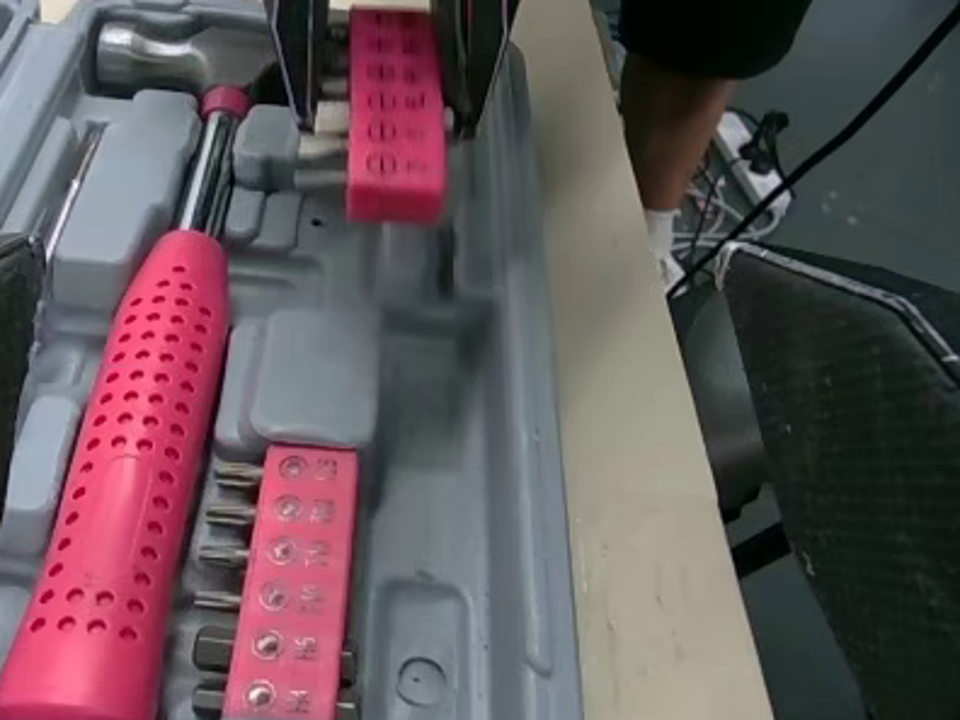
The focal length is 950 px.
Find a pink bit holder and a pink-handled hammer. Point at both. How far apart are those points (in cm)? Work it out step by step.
Pink bit holder: at (299, 583), depth ~ 14.9 cm
Pink-handled hammer: at (129, 495), depth ~ 15.7 cm
Offset in the image plane ~ 3.1 cm
Depth offset = 15.7 - 14.9 = 0.8 cm
Straight-line distance = sqrt(offset in the image plane**2 + depth offset**2) = sqrt(3.1**2 + 0.8**2) = 3.2 cm
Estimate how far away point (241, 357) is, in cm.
18.2
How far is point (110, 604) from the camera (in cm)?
14.5
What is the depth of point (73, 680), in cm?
13.4
